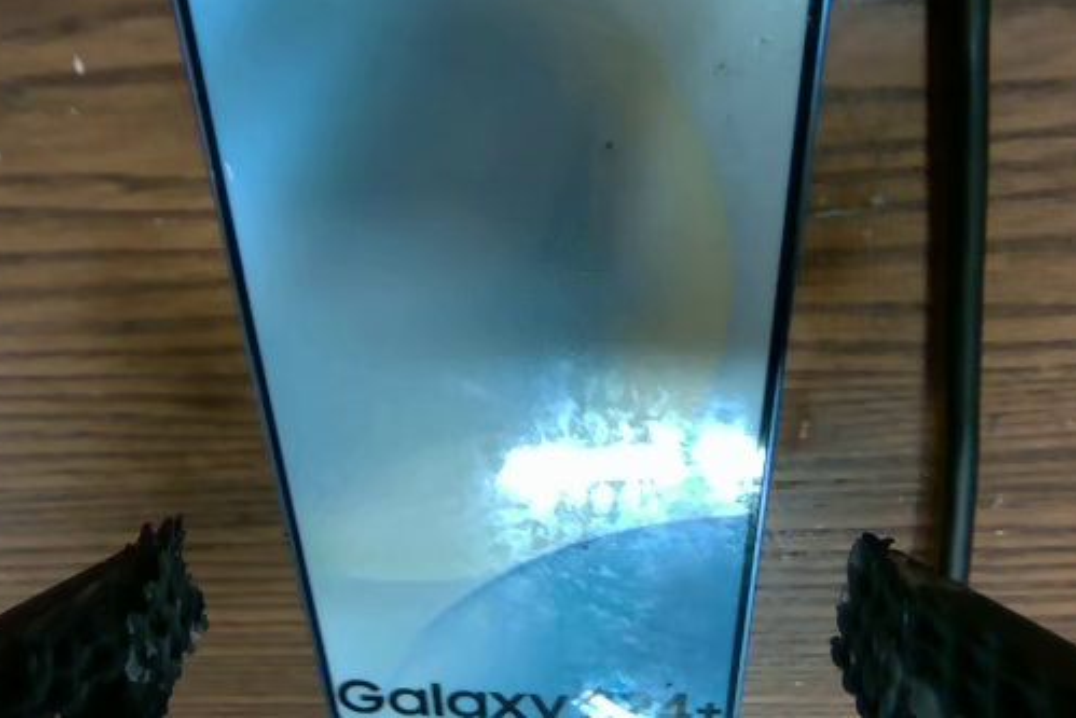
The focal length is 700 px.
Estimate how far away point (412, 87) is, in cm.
8.4
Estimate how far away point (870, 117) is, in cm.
9.0
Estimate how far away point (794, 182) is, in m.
0.09
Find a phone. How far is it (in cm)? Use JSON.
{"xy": [507, 115], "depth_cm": 8.4}
